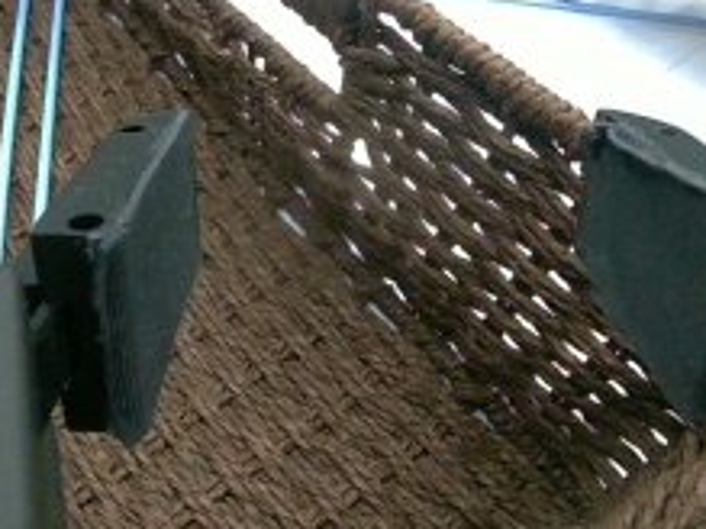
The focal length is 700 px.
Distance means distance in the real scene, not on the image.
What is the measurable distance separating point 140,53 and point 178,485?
0.660 ft

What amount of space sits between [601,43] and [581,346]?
0.24 metres

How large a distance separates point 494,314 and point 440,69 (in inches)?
2.91

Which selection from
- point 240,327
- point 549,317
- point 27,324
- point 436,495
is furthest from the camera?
point 240,327

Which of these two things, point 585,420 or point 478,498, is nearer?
point 585,420

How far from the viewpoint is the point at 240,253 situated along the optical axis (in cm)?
26.4

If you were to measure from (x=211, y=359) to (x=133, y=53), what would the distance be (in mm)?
163

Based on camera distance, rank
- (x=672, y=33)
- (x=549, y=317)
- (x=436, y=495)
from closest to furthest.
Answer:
1. (x=549, y=317)
2. (x=436, y=495)
3. (x=672, y=33)

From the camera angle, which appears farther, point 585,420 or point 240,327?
point 240,327

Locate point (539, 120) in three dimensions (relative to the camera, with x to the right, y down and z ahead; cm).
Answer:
(4.5, -3.5, 16.8)

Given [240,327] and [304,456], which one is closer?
[304,456]

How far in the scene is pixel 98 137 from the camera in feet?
0.95

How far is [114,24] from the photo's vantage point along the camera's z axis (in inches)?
12.98

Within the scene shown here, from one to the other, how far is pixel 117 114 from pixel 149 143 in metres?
0.22

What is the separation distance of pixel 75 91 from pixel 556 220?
0.732 ft

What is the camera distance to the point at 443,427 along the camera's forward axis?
0.772 feet

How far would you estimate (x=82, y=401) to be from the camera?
0.277 ft

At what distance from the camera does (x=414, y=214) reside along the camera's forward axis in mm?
217

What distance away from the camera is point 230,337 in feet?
0.80

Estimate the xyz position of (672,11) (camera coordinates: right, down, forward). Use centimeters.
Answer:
(18.4, -14.6, 39.7)

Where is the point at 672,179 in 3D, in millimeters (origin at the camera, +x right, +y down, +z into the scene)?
(41, -11, 91)

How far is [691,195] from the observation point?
87 millimetres

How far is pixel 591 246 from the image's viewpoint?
113 mm
